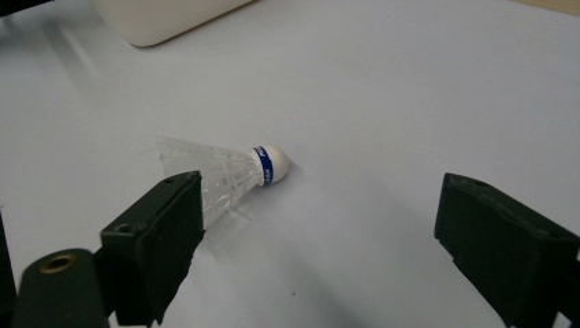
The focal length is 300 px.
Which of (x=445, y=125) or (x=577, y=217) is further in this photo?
(x=445, y=125)

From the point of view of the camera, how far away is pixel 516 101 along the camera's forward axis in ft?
0.74

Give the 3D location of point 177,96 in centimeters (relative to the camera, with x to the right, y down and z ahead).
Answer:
(-10.6, -6.5, 28.2)

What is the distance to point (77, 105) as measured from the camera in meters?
0.29

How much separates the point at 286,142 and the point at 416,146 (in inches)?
3.67

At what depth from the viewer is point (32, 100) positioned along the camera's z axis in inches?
12.20

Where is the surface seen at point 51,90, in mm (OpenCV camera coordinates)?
(-256, -80, 317)

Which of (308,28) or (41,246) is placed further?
(308,28)

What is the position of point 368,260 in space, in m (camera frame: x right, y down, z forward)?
(0.044, 0.053, 0.164)

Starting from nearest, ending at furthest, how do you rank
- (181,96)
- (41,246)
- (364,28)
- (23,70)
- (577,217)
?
(577,217)
(41,246)
(181,96)
(364,28)
(23,70)

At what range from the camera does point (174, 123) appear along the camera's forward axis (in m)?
0.26

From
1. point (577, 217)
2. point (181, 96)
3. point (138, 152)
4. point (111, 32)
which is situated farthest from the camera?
point (111, 32)

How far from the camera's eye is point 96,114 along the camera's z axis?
0.925 feet

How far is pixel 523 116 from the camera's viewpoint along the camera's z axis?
0.21 m

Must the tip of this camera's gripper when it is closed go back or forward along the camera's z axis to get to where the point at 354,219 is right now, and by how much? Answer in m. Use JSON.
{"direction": "forward", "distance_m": 0.067}

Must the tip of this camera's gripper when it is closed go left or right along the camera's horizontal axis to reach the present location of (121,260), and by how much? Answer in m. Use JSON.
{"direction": "left", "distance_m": 0.045}

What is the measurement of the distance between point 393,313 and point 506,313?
0.08 meters

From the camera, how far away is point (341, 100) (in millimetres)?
249

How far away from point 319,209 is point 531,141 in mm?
151

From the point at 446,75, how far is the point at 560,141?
95 millimetres

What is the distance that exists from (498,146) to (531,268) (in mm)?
165

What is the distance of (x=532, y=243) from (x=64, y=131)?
1.097ft

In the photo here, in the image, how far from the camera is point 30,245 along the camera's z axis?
20.0cm

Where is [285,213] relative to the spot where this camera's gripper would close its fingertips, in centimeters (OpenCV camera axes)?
(-1.1, 2.3, 7.6)

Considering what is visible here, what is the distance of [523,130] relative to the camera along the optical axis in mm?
206

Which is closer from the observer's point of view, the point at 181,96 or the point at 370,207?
the point at 370,207

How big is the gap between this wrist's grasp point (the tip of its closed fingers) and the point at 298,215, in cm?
7.8
